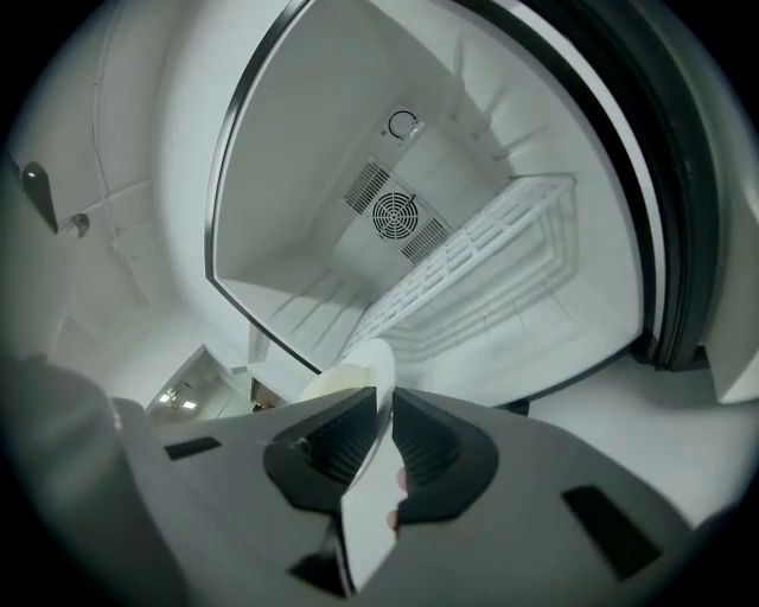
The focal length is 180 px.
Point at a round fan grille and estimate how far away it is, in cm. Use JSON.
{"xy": [393, 216], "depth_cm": 29.4}
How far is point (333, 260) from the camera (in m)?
0.38
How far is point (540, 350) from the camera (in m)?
0.19
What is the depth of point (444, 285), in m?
0.17
